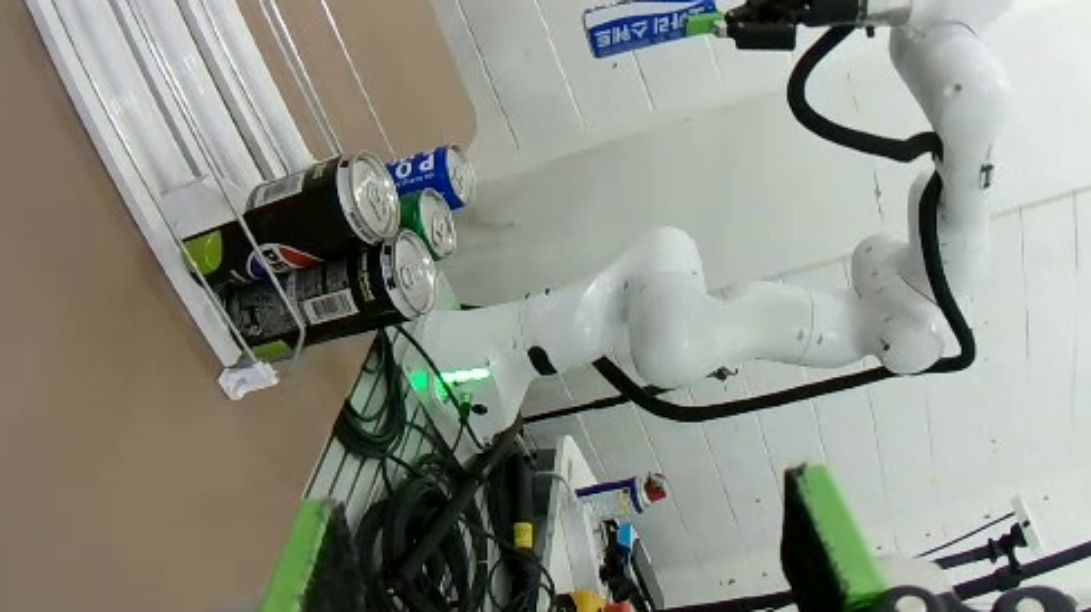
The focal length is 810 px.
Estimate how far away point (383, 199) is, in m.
0.464
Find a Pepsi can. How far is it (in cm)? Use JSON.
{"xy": [309, 215], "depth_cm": 43.9}
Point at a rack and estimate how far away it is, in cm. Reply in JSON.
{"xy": [188, 117], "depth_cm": 50.5}
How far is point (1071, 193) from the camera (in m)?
2.041
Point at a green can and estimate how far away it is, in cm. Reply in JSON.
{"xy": [428, 217], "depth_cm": 54.2}
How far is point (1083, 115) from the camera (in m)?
1.876
